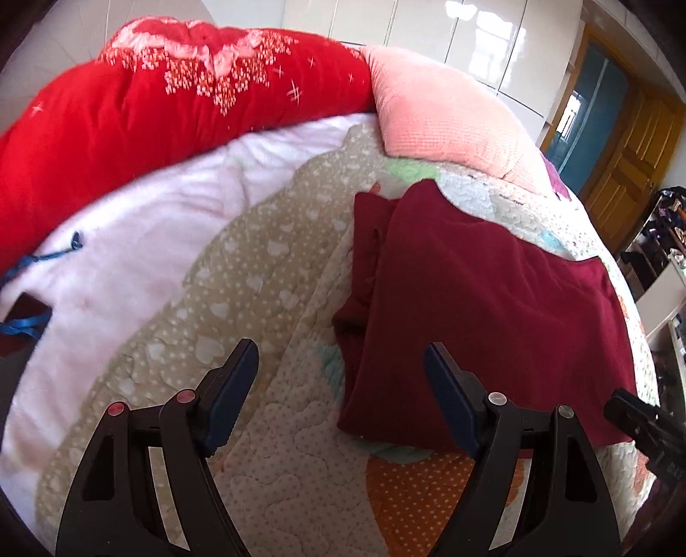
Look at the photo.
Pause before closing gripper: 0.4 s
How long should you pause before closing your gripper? 0.4 s
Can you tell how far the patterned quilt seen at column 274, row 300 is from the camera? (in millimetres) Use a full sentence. By my estimate, the patterned quilt seen at column 274, row 300 is 166mm from the camera.
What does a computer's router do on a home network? It passes data between the devices on the home network and the internet.
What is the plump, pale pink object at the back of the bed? A pillow
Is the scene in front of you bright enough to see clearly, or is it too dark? Bright enough to see clearly
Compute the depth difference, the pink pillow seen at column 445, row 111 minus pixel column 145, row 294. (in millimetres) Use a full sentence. The pink pillow seen at column 445, row 111 is farther from the camera than pixel column 145, row 294 by 159mm.
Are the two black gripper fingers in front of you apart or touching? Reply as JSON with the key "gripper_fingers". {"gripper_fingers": "apart"}
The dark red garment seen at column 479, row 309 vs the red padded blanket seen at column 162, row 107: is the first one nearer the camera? yes
